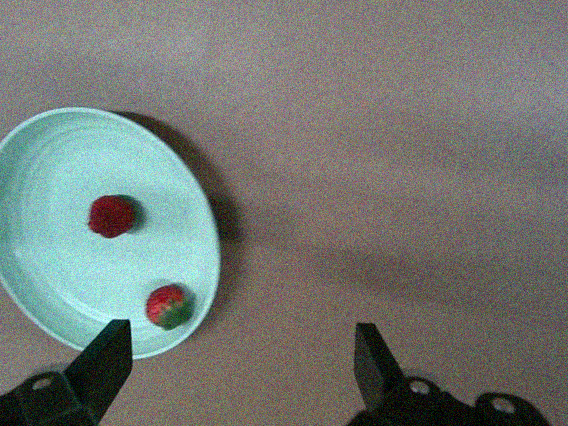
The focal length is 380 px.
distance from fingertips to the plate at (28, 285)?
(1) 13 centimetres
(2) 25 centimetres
(2)

